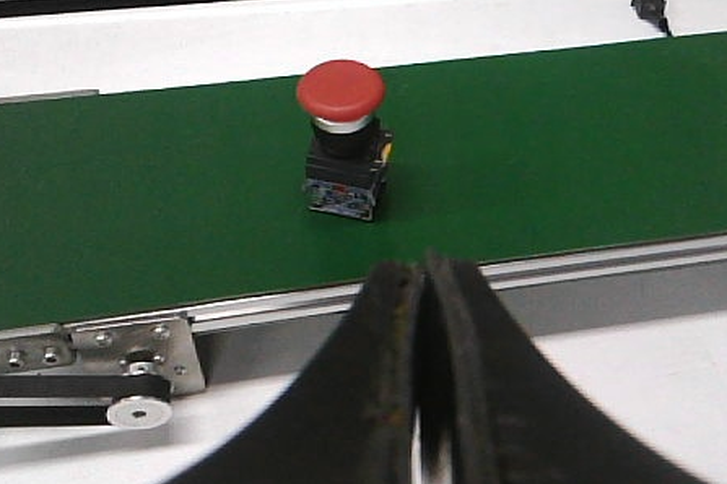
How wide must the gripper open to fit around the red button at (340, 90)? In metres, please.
0.038 m
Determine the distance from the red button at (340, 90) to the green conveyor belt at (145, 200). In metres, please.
0.124 m
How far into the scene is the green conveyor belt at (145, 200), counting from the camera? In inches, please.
15.6 in
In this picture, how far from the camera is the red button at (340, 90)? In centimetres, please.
34.6 cm
